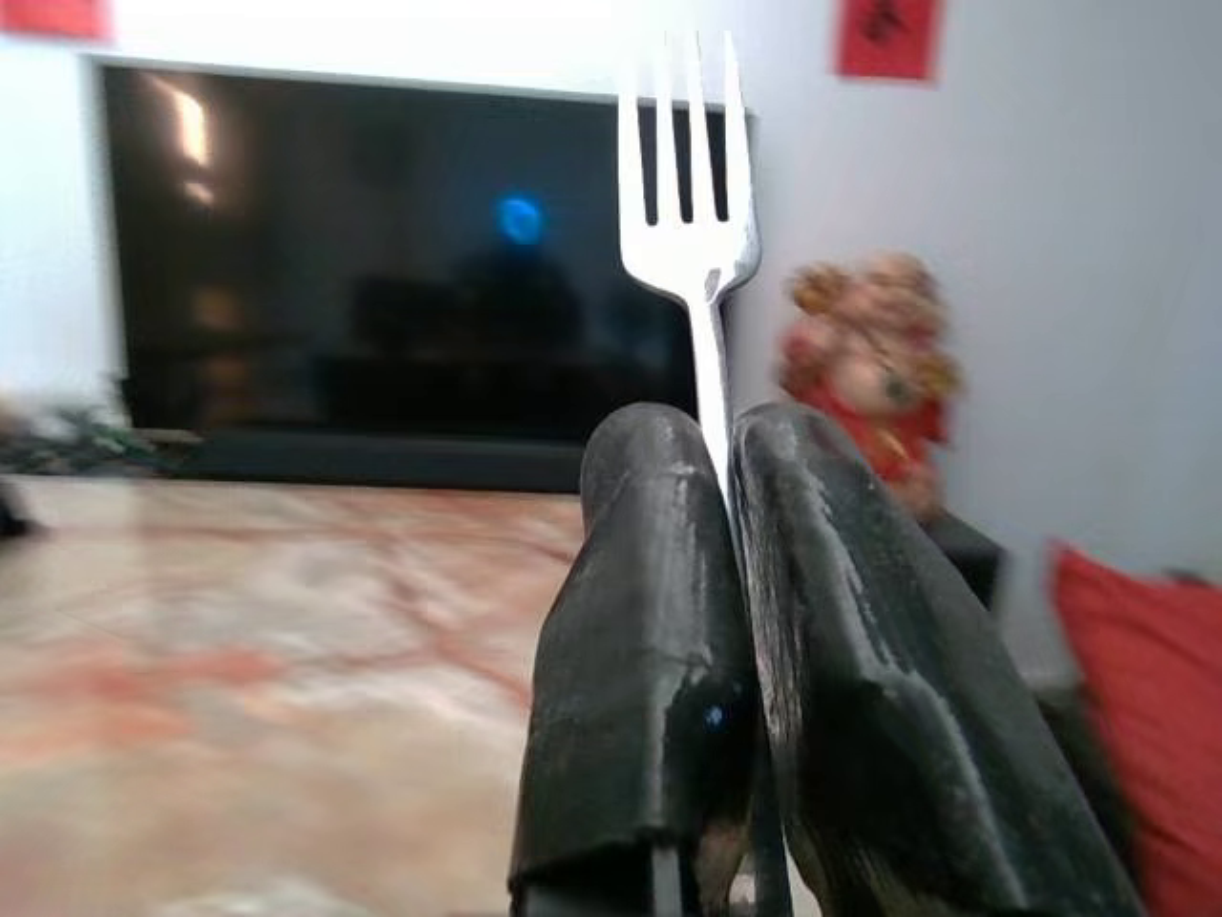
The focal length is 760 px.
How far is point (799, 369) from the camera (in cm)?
127.2
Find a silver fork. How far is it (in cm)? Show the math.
Pixel: (694, 262)
Edge pixels: (635, 280), (750, 275)
Size in pixels = √((750 - 635)² + (280 - 275)²) = 115 px
Physical size ≈ 1.8 cm
Distance from the camera = focal length · physical size / size in pixels = 760 · 1.8 / 115 = 11.9 cm
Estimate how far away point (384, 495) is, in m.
0.86
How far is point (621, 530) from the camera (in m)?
0.07
